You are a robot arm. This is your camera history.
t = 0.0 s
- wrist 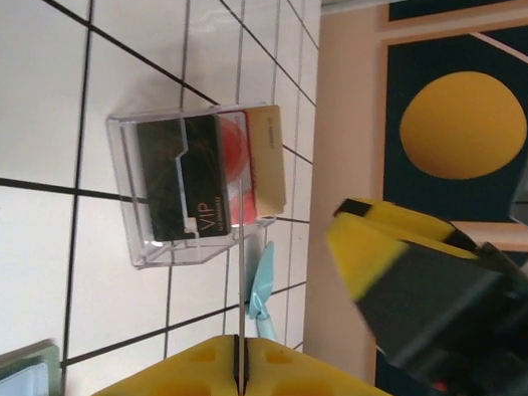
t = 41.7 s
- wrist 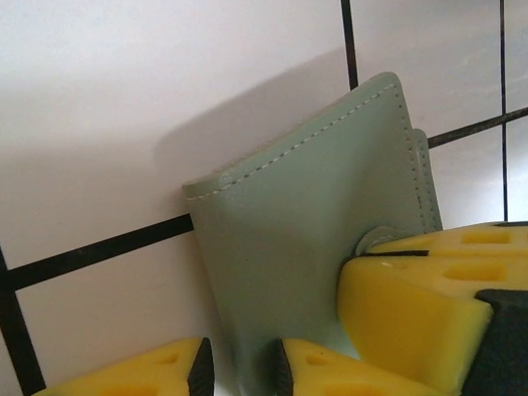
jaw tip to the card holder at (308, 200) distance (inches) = 1.6
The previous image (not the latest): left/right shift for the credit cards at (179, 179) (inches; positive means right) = -1.6
